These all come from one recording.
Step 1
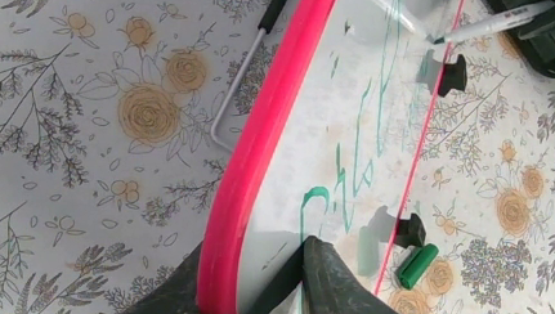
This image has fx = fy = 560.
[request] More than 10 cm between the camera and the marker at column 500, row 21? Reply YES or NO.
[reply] YES.
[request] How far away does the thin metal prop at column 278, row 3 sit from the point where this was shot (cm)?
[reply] The depth is 41 cm.
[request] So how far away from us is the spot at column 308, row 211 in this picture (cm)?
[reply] 14 cm from the camera.
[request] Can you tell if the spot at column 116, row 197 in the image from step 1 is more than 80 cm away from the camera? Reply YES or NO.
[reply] NO.
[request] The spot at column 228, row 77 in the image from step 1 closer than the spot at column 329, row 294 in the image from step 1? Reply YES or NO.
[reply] NO.
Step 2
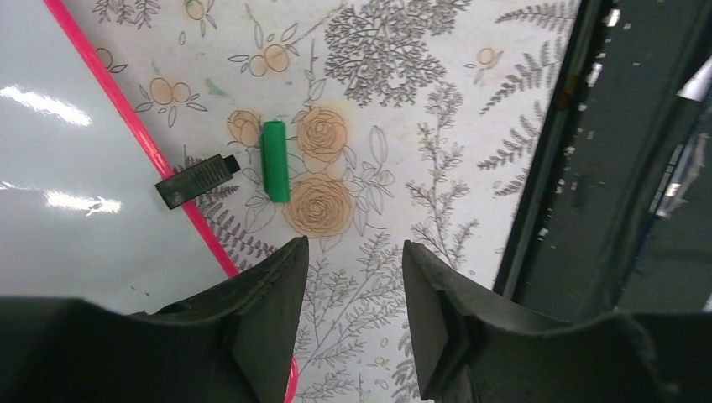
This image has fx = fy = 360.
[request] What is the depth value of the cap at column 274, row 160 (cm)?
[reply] Maybe 18 cm.
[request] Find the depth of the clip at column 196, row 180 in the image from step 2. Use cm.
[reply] It's 16 cm away.
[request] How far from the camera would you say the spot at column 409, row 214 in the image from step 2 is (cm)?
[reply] About 21 cm.
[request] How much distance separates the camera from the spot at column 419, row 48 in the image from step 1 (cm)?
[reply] Maybe 24 cm.
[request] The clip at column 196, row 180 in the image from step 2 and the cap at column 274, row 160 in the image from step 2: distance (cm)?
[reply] Roughly 4 cm.
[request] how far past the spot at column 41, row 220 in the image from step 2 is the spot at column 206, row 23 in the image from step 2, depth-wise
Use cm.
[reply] My estimate is 3 cm.
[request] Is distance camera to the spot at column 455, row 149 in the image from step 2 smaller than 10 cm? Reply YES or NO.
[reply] NO.
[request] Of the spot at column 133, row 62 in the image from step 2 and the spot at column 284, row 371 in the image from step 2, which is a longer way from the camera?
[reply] It would be the spot at column 133, row 62 in the image from step 2.
